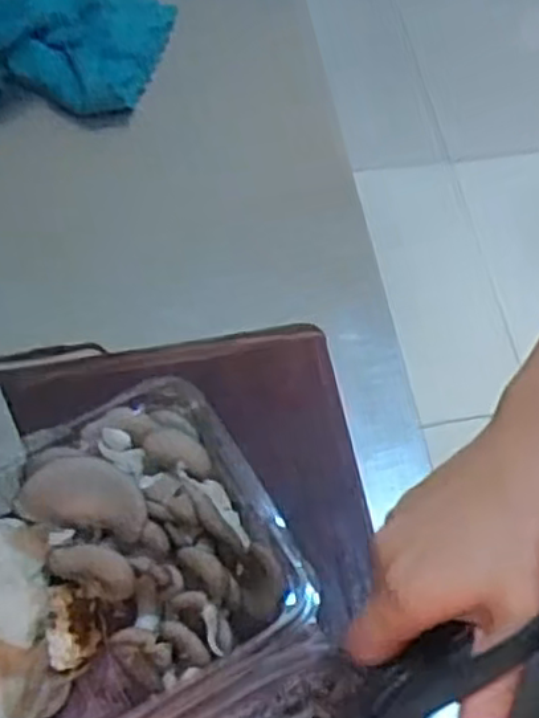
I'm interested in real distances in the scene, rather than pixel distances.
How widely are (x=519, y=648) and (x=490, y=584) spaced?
0.03 m

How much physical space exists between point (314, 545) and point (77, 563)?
0.15 m

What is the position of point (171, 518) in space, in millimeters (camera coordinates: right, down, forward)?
(-50, 81, 454)

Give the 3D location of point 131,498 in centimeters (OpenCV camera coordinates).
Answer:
(-6.9, 7.0, 44.9)

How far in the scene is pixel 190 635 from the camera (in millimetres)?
444

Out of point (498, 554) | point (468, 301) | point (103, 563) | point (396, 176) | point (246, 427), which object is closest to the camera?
point (498, 554)

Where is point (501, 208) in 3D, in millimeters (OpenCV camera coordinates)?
(481, -308, 1866)

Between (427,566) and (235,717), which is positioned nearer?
(427,566)

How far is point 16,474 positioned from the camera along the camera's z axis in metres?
0.50

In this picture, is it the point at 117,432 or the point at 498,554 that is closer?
the point at 498,554

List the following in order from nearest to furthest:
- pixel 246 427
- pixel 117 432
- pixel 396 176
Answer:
pixel 117 432, pixel 246 427, pixel 396 176

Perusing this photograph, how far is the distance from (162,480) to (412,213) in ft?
4.84

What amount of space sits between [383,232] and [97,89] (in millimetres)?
1156

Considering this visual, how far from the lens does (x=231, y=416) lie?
0.56 metres

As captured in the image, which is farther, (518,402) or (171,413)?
(171,413)

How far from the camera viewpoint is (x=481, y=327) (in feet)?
6.57

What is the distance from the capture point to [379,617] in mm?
354

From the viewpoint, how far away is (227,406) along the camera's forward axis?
0.57 meters

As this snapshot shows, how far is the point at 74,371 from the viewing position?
0.59 metres

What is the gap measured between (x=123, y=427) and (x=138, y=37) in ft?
1.51

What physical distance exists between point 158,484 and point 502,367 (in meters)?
1.69

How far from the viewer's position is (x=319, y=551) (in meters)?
0.53

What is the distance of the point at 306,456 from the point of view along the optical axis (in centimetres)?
55.4
